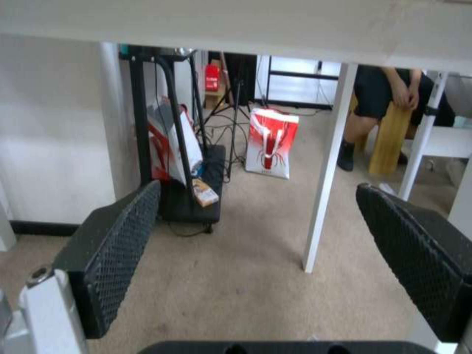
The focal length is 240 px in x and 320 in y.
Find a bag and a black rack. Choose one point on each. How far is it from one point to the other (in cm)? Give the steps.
Bag: at (273, 129), depth ~ 148.8 cm
Black rack: at (300, 104), depth ~ 292.8 cm
Difference across the image ~ 71.4 cm
Depth difference = 292.8 - 148.8 = 144.0 cm
Total distance = sqrt(difference across the image**2 + depth difference**2) = sqrt(71.4**2 + 144.0**2) = 160.7 cm
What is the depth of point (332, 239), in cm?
114.1
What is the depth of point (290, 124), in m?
1.47
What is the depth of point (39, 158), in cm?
89.7
